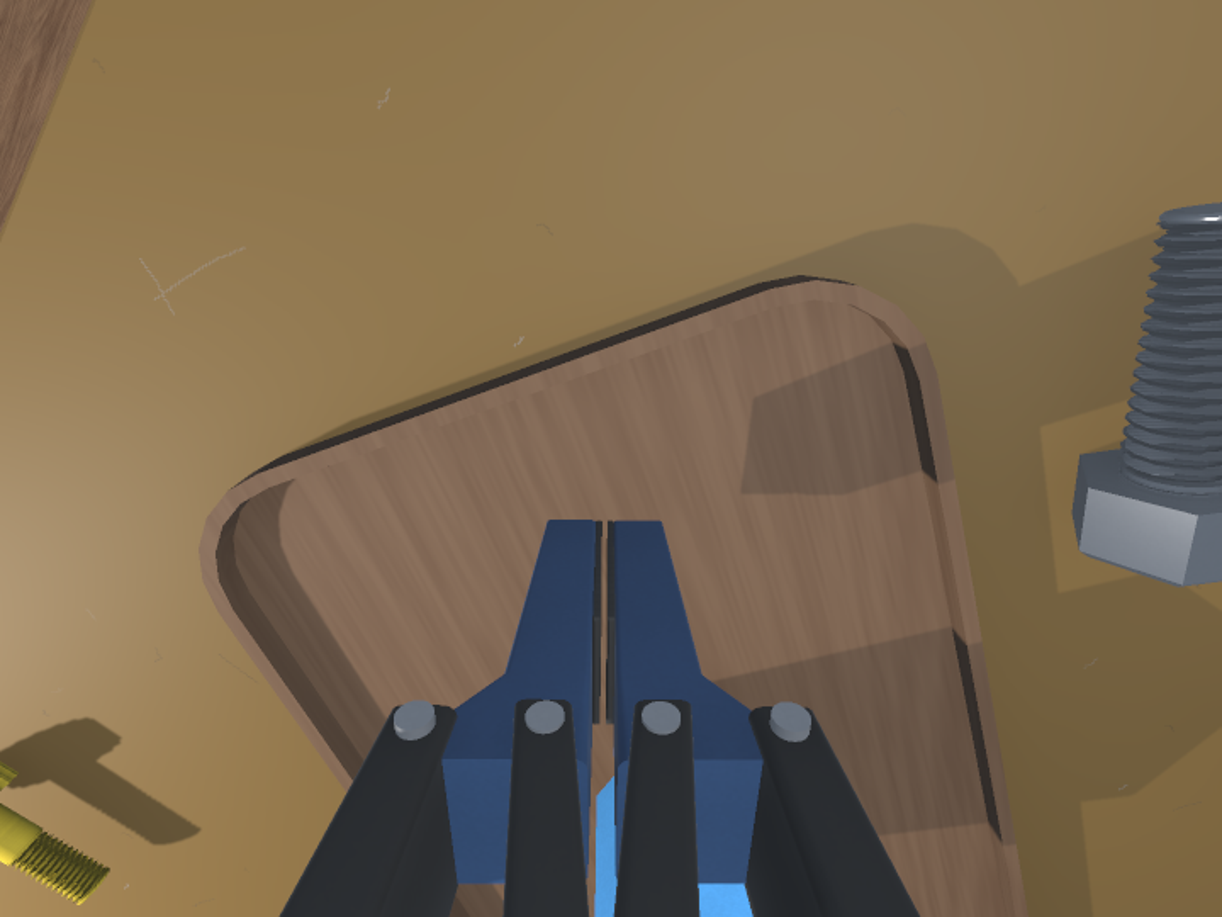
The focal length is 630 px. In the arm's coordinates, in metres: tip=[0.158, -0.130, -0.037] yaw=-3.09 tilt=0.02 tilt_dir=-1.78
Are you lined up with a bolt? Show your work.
Bolt: at (1171, 423)
Going straight down, the gripper lands at: (604, 517)
Error right in the image: about 0.111 m
Error up in the image: about 0.029 m
Image right, in the arm's axes = (cos(yaw), sin(yaw)) = (cos(-3.09), sin(-3.09)) = (-0.999, -0.052)
Image up, in the arm's axes = (-sin(yaw), cos(yaw)) = (0.052, -0.999)
Move = error right * image right + error up * image up = 0.111 * (-0.999, -0.052) + 0.029 * (0.052, -0.999) = (-0.109, -0.035) m
Goal = tip + move = (0.158, -0.130) + (-0.109, -0.035) = (0.049, -0.165) m
Length of the move = sqrt((-0.109)^2 + (-0.035)^2) = 0.114 m
Lined up (within 0.02 m)? 0.114 >= 0.02, so no
